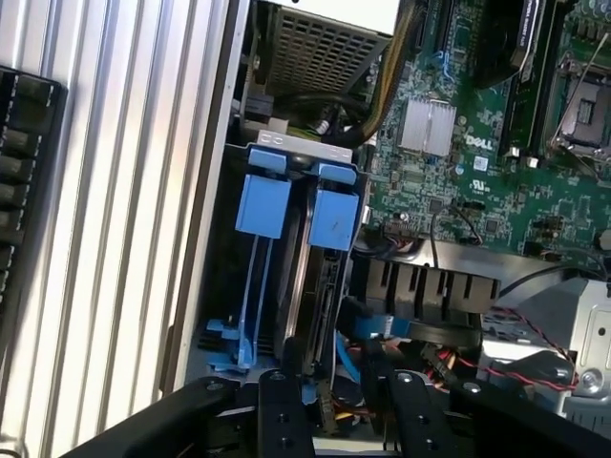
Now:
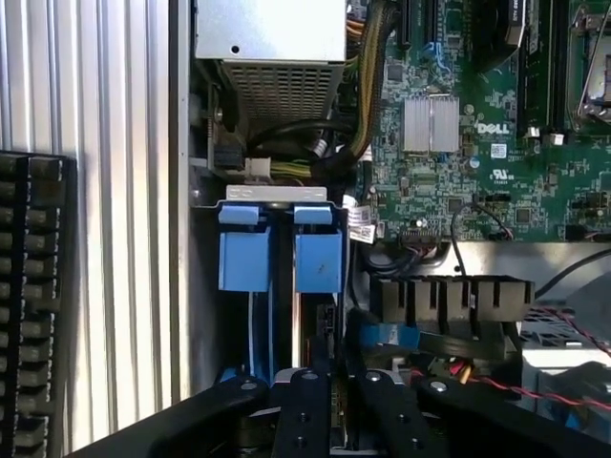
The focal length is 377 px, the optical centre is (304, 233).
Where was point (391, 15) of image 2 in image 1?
[421, 13]
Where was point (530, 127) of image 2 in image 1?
[511, 147]
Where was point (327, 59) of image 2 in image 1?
[377, 30]
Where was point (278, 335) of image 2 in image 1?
[269, 292]
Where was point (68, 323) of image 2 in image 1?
[27, 260]
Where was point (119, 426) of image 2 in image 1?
[64, 378]
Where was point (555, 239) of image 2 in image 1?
[514, 252]
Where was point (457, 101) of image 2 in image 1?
[454, 110]
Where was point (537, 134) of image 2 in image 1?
[516, 154]
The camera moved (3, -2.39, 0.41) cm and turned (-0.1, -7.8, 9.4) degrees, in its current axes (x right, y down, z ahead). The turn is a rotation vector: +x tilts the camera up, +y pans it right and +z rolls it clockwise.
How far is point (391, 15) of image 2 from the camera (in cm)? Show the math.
Match in image 1: (421, 13)
Lens distortion: small
With the camera's turn undone = (421, 13) rotated by (0.1, 7.8, -9.4) degrees = (440, -19)
Disparity in x = 440 - 391 = 49 px
Pixels from centre = 440 - 304 = 136 px
Depth = (focal length * move right - pixels from centre * move ahead) / disparity = (377 * 3 - 136 * 0.41) / 49 = (1131 - 55.76) / 49 = 1075.24 / 49 = 21.9 cm
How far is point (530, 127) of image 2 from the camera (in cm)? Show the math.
Match in image 1: (511, 147)
Lens distortion: small
With the camera's turn undone = (511, 147) rotated by (0.1, 7.8, -9.4) degrees = (564, 99)
Disparity in x = 564 - 530 = 34 px
Pixels from centre = 564 - 304 = 260 px
Depth = (focal length * move right - pixels from centre * move ahead) / disparity = (377 * 3 - 260 * 0.41) / 34 = (1131 - 106.6) / 34 = 1024.4 / 34 = 30.1 cm
